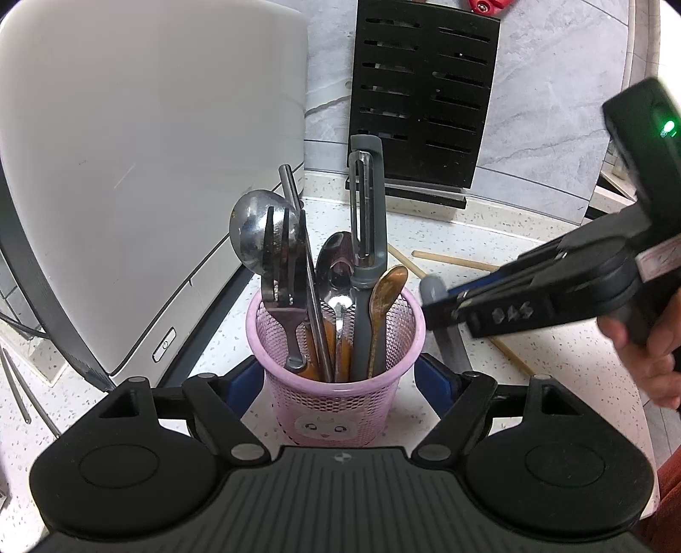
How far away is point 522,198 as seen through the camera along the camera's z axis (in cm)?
40.0

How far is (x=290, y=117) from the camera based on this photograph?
1.098 feet

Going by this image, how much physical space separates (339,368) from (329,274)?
1.87 inches

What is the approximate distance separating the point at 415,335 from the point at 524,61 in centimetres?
39.0

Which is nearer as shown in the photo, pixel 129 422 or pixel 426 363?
pixel 129 422

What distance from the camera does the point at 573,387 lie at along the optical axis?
8.86 inches

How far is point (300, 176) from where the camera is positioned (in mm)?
421

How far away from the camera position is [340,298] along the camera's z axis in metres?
0.157

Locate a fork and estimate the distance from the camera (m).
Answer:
[283, 272], 0.150 m

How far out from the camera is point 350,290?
0.154 meters

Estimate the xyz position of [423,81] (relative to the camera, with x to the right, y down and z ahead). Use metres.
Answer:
(0.091, -0.228, 0.295)

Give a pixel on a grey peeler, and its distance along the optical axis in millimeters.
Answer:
[368, 221], 144 millimeters

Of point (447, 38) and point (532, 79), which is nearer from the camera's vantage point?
point (447, 38)

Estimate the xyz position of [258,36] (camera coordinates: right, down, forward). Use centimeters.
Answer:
(-7.3, -21.6, 20.7)

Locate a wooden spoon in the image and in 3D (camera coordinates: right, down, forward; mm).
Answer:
[385, 298], at (20, 7, 149)

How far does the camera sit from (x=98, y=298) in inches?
5.06

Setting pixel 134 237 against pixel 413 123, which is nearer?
pixel 134 237

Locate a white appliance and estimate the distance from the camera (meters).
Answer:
(149, 170), 0.147 meters

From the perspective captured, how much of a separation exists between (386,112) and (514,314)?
0.987 feet

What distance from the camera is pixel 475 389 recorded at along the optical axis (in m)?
0.087

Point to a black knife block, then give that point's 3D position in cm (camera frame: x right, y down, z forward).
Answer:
[422,98], at (9.1, -21.2, 30.9)

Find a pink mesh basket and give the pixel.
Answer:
(341,396)

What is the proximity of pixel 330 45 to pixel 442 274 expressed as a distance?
12.74 inches
